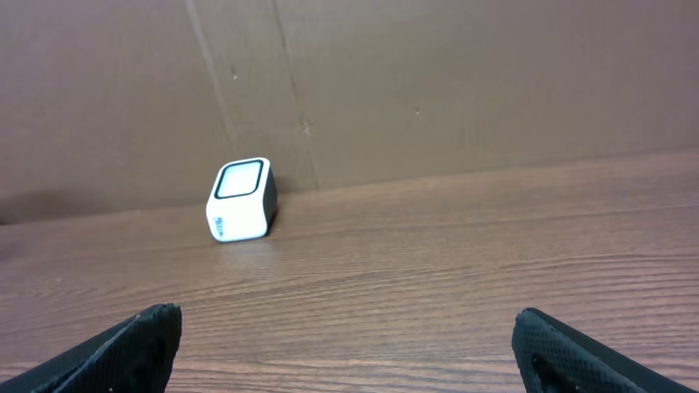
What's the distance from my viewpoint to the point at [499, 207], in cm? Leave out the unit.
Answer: 48.5
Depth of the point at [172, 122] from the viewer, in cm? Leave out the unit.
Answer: 65.9
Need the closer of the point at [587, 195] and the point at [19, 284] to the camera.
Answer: point at [587, 195]
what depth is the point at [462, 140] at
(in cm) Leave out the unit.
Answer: 58.7
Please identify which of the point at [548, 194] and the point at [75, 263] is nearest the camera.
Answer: point at [548, 194]
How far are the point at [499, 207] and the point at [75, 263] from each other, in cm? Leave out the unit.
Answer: 66.6
